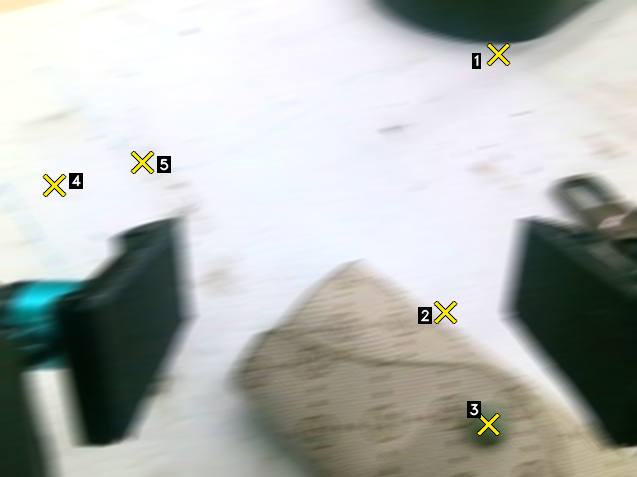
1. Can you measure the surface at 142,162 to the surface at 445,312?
153 millimeters
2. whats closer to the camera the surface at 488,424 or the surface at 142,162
the surface at 488,424
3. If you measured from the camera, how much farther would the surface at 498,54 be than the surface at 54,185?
104 millimeters
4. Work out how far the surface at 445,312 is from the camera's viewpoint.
172 millimeters
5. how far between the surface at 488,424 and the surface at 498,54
265 millimeters
